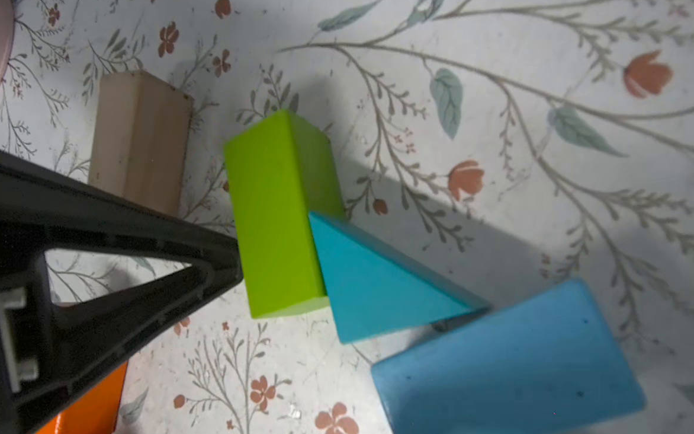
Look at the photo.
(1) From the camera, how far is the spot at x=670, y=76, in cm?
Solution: 11.2 cm
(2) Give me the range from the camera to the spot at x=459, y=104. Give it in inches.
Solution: 5.4 in
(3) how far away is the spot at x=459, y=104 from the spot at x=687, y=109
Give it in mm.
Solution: 61 mm
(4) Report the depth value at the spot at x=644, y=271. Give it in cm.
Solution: 10.7 cm
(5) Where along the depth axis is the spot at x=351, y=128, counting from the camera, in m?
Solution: 0.156 m
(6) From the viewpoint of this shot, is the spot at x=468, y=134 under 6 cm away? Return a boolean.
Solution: False
